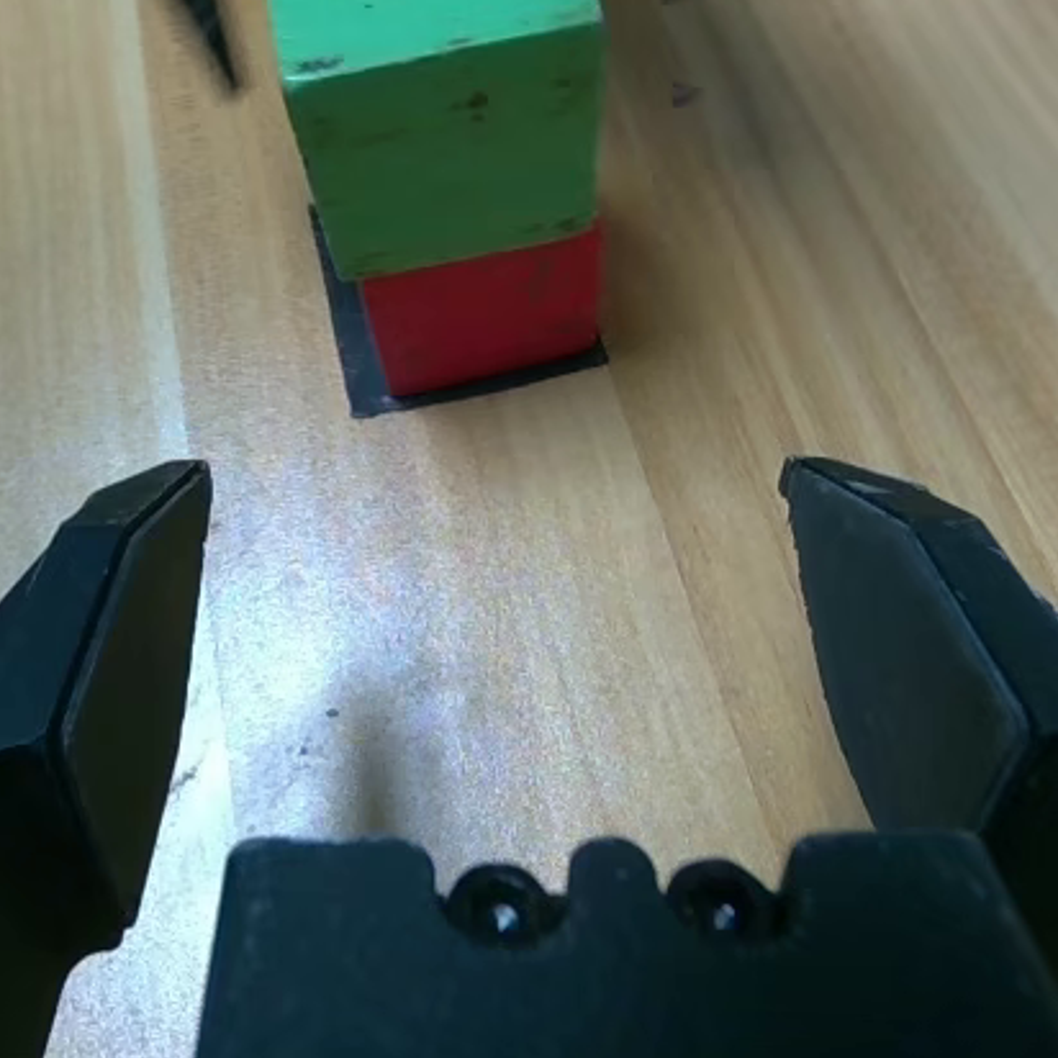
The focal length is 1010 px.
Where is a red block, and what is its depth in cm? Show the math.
Position in the image: (460, 322)
Edges: (372, 341), (600, 287)
Size in pixels = √((600 - 372)² + (341 - 287)²) = 234 px
True size ≈ 4.0 cm
Depth = focal length · true size / size in pixels = 1010 · 4.0 / 234 = 17.3 cm
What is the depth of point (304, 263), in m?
0.209
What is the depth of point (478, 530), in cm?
17.7
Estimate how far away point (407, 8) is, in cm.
12.7
